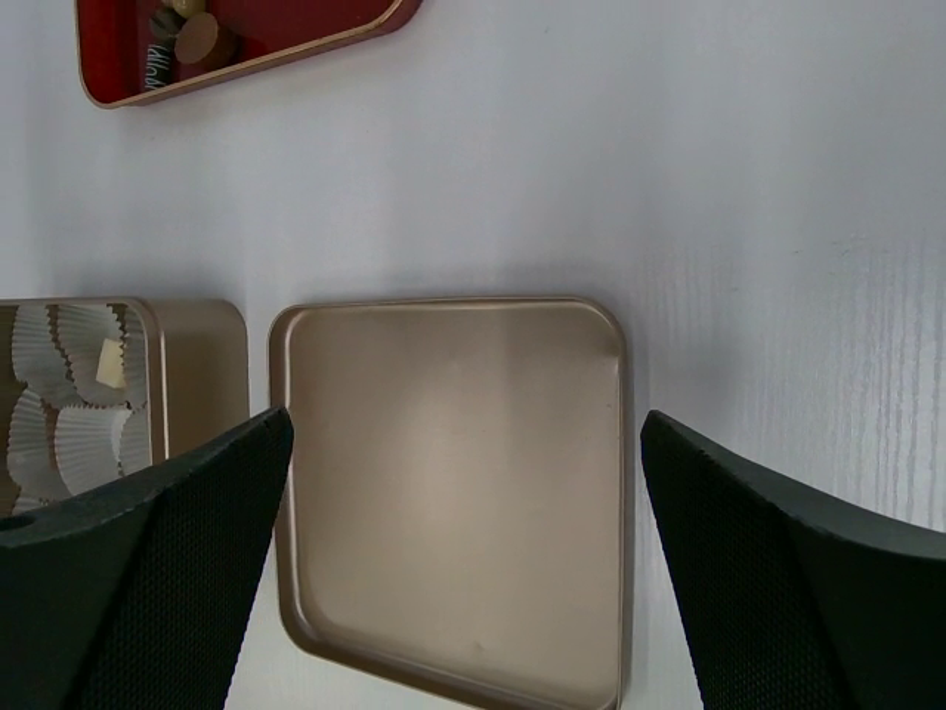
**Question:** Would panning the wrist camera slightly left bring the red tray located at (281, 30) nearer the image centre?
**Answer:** yes

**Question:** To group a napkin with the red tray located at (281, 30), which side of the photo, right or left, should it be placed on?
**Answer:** left

